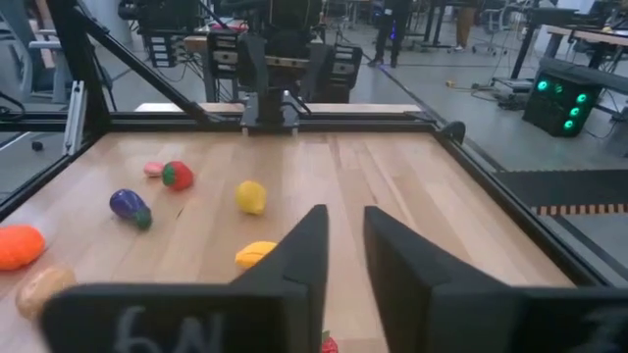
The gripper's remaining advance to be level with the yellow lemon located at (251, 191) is 12.2 in.
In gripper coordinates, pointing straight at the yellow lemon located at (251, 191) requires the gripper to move down.
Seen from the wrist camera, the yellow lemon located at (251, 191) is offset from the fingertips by 3.8 in to the left.
